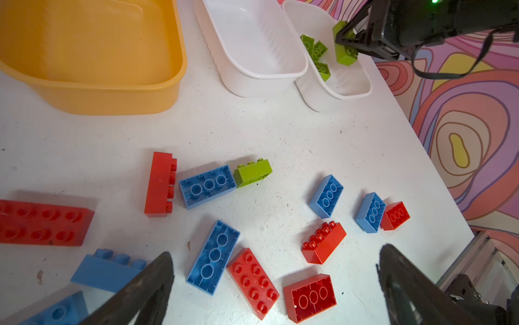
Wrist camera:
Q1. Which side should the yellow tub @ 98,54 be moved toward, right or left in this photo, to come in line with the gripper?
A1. Right.

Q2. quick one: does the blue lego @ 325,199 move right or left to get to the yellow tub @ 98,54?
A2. Left.

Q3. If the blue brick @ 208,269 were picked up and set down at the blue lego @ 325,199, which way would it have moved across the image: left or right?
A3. Right.

